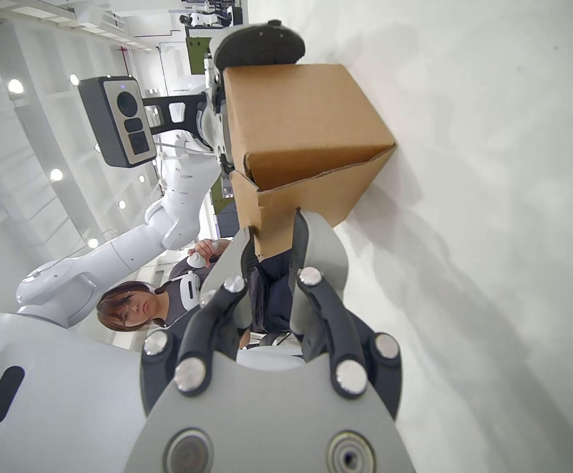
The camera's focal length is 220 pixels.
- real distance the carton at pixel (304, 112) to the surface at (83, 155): 264.7 in
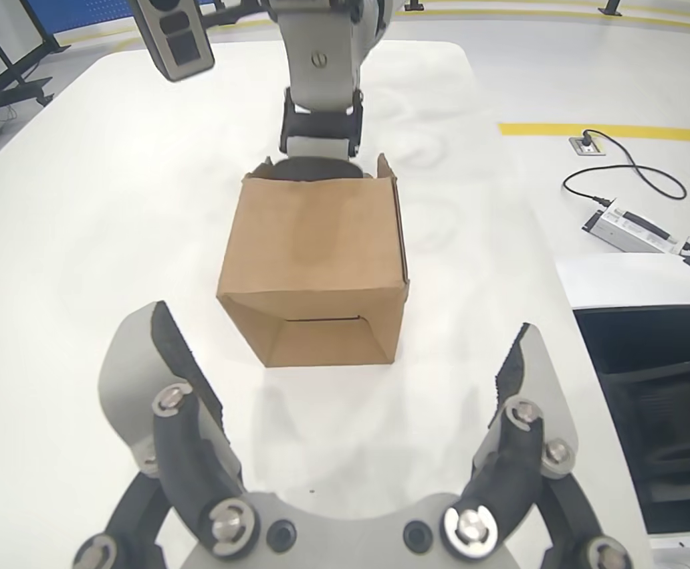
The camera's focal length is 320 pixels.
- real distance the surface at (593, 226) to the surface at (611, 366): 27.9 in
